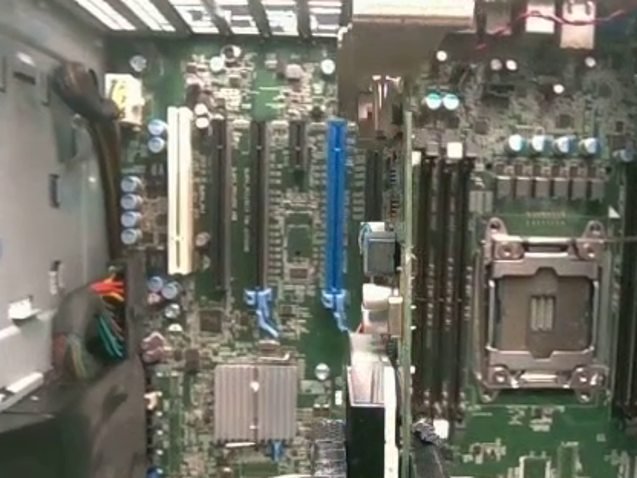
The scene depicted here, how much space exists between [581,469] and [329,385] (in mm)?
153

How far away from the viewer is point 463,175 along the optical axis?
320 mm

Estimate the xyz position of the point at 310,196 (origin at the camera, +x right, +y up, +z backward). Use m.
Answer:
(-0.004, 0.023, -0.328)

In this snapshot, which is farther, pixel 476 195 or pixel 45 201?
pixel 476 195

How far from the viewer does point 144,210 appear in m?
0.33

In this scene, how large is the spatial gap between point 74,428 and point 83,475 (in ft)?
0.07

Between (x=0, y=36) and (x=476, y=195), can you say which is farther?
(x=476, y=195)

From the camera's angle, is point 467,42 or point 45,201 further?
point 467,42

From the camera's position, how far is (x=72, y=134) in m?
0.29

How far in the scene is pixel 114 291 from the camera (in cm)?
30.1

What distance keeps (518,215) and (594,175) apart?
0.05 metres

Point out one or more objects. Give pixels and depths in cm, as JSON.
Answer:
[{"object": "gpu", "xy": [366, 448], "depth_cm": 11.9}, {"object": "motherboard", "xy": [285, 247], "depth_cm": 33.0}, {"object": "open CPU socket", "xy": [538, 308], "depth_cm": 32.8}]

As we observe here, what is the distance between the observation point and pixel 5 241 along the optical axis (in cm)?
23.1

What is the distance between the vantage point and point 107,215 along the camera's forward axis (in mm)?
325

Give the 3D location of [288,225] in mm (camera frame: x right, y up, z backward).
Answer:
(-16, 7, -329)

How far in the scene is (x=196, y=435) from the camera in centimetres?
33.6

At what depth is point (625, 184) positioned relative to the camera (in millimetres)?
324

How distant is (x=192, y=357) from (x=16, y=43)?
176 millimetres
